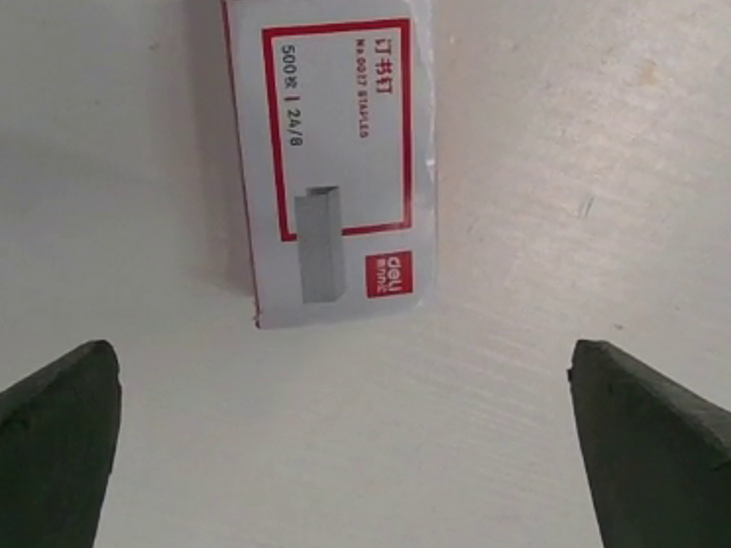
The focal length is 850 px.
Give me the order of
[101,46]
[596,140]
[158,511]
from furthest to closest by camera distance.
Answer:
1. [158,511]
2. [596,140]
3. [101,46]

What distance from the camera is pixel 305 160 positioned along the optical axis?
16.2 centimetres

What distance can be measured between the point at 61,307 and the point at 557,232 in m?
0.111

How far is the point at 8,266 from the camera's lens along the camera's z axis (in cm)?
17.9

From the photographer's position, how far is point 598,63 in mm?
173

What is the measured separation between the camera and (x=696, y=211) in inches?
7.56

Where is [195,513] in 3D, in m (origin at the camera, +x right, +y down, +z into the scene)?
(-0.044, 0.061, 0.217)

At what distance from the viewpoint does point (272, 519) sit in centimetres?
22.1

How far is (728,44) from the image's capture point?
174 millimetres

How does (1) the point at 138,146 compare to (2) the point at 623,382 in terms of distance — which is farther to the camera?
(1) the point at 138,146

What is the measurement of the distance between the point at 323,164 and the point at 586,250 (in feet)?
0.223

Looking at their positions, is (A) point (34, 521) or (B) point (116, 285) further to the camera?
(B) point (116, 285)

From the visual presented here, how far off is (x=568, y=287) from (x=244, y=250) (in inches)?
2.96

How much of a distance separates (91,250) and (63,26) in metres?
0.047

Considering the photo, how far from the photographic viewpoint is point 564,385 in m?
0.211

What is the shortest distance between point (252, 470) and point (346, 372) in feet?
0.121

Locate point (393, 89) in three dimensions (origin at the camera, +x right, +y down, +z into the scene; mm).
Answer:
(5, -34, 158)

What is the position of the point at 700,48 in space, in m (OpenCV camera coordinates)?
(0.069, -0.046, 0.174)

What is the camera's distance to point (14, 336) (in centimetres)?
18.7

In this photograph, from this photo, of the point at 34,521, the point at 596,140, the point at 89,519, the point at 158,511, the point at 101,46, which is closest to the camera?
the point at 34,521

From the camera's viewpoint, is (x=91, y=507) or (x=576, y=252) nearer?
(x=91, y=507)

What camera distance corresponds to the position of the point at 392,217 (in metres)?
0.170

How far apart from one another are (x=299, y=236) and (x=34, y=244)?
0.057 metres
